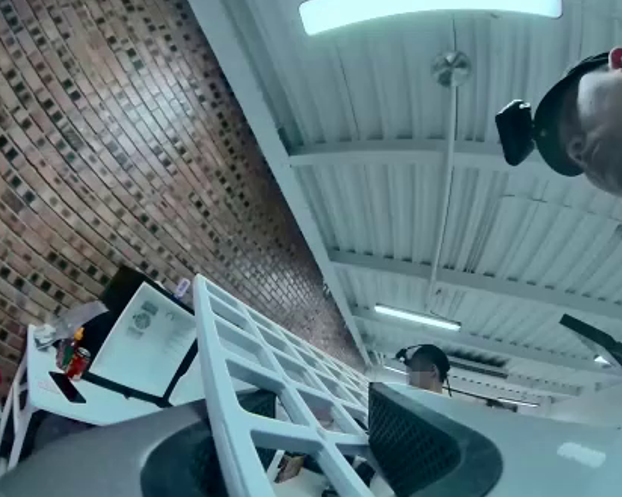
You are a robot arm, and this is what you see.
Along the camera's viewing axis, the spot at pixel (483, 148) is 1.30 m out.
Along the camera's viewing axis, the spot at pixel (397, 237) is 2.49 m out.
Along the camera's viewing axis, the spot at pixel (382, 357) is 5.41 m out.
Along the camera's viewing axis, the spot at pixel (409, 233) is 2.36 m out.
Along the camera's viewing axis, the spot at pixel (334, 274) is 3.22 m out.
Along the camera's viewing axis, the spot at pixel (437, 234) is 2.01 m out.
